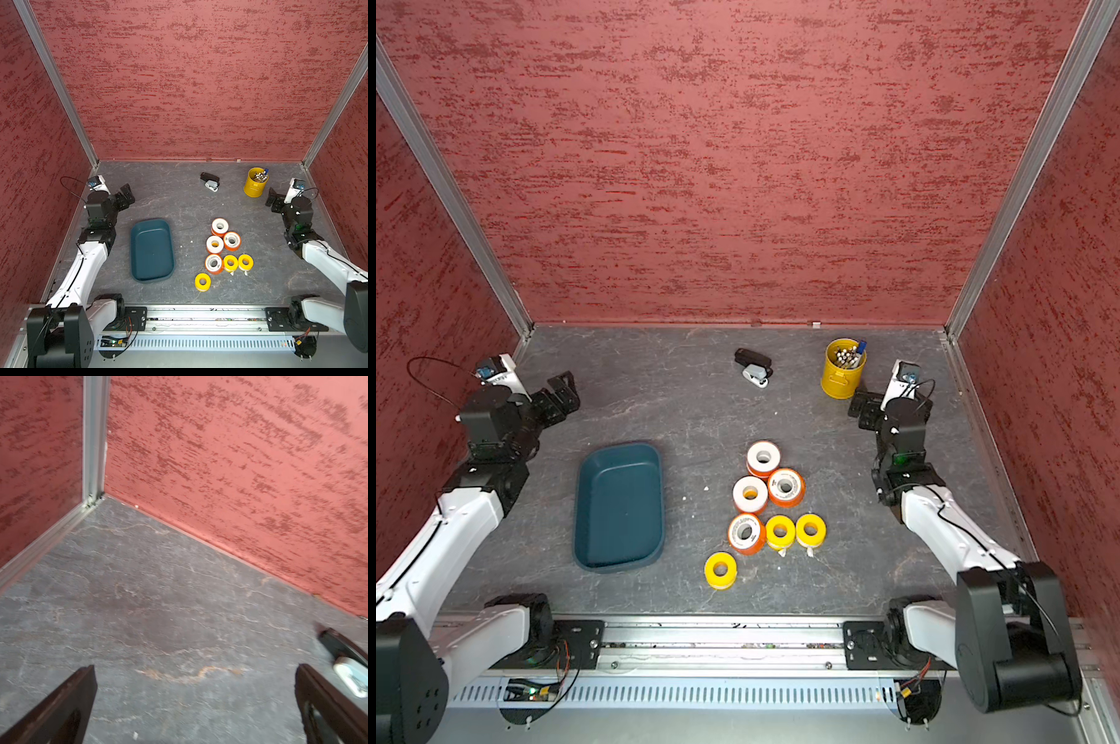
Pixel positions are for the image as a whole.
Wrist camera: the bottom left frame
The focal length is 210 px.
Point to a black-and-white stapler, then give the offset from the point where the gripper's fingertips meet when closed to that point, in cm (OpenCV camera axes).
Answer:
[353,669], offset (31.8, 14.4, 28.2)

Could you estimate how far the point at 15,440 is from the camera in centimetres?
29.3

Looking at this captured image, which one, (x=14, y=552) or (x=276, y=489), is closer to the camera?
(x=14, y=552)

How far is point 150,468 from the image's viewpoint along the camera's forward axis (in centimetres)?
46.7

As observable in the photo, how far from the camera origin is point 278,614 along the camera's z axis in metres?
0.448

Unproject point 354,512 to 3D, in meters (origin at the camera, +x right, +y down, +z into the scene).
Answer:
(0.351, -0.091, 0.408)

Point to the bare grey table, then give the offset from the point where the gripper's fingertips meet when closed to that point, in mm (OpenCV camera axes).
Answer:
[124,598], offset (-103, 11, 257)

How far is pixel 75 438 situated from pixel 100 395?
86 millimetres

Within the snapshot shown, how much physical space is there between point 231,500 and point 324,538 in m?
0.229

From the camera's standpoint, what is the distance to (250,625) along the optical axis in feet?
1.329

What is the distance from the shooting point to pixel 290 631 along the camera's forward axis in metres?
0.429

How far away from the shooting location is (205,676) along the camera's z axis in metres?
0.316

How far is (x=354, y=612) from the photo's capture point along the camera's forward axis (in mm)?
571

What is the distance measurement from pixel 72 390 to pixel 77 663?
39.8 cm

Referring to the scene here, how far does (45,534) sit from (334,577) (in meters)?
0.677

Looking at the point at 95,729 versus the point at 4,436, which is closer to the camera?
the point at 95,729

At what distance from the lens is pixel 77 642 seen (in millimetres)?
290

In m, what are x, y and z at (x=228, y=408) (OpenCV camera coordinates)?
(0.079, -0.251, 0.362)

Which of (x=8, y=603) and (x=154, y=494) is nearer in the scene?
(x=8, y=603)
